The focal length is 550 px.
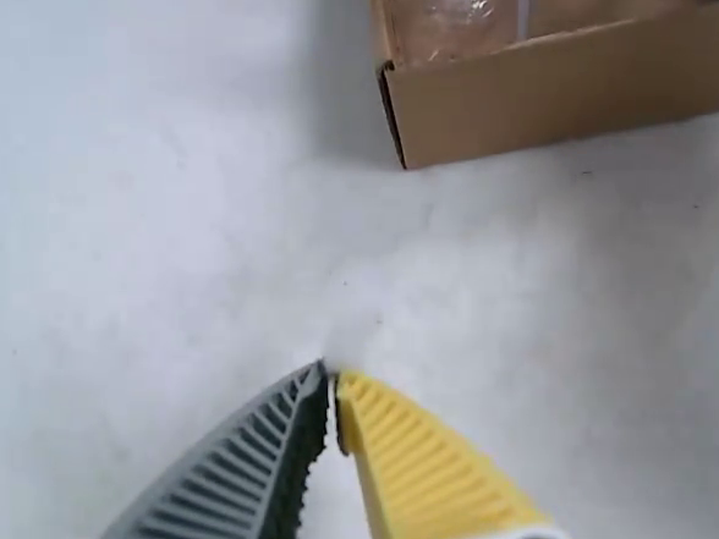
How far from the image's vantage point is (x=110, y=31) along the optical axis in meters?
0.302

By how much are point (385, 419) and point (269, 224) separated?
5.17 inches

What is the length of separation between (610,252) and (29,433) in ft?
0.729

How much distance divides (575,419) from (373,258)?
89mm

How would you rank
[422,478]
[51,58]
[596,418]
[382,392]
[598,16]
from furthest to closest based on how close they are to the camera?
[51,58], [598,16], [596,418], [382,392], [422,478]

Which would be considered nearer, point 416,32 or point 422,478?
point 422,478

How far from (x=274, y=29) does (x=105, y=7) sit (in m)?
0.110

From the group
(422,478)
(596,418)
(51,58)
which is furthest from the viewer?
(51,58)

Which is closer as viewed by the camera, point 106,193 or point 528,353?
point 528,353

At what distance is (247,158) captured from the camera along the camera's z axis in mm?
244

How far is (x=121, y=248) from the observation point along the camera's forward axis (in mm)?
238

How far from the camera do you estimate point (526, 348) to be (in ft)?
0.601

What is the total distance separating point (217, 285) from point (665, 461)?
165mm

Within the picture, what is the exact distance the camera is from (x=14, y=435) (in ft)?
0.688

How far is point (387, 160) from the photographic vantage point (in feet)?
0.748

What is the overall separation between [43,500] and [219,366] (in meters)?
0.077

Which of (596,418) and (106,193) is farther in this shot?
(106,193)

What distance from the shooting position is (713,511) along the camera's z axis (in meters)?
0.151

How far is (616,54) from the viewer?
0.171m

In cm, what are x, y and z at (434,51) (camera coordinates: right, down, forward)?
(3.2, -9.2, 23.3)

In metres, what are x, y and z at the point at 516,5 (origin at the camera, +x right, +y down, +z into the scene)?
(0.066, -0.111, 0.234)

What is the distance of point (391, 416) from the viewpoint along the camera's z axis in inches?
4.50

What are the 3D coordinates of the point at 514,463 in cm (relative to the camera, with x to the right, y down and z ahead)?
(4.8, 6.0, 17.0)
